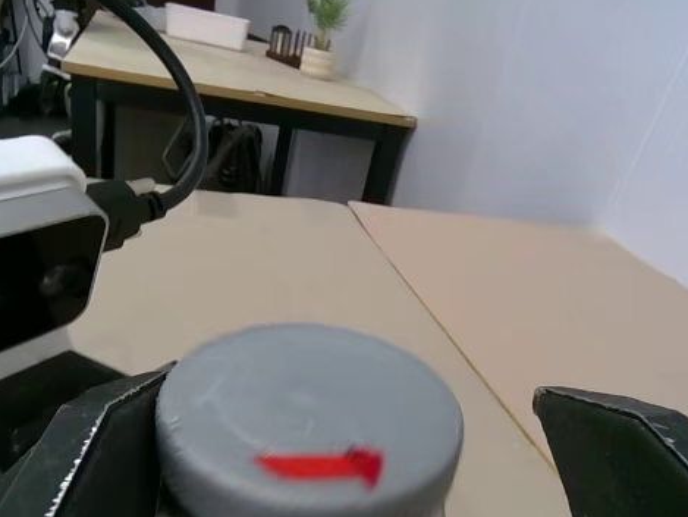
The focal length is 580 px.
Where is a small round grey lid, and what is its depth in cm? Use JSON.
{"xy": [273, 411], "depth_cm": 8.2}
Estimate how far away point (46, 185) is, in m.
0.132
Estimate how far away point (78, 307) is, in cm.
15.6
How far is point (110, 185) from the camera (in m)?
0.160
